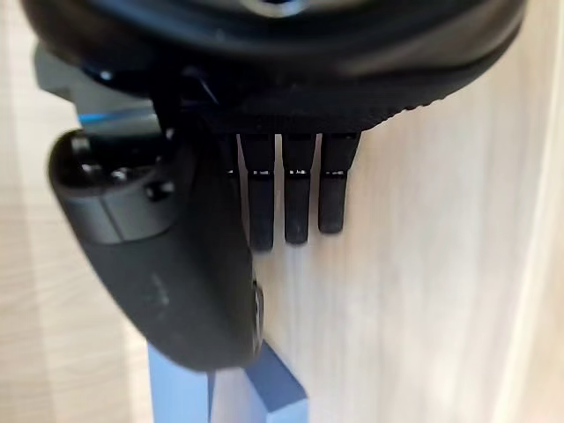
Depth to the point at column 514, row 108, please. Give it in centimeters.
8.8 centimeters.

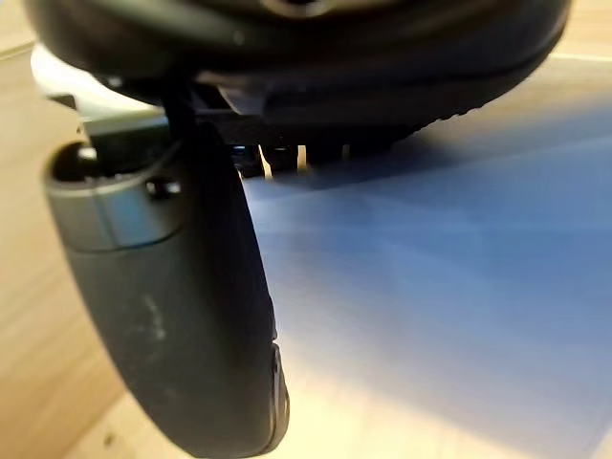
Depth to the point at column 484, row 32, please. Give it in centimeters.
5.5 centimeters.

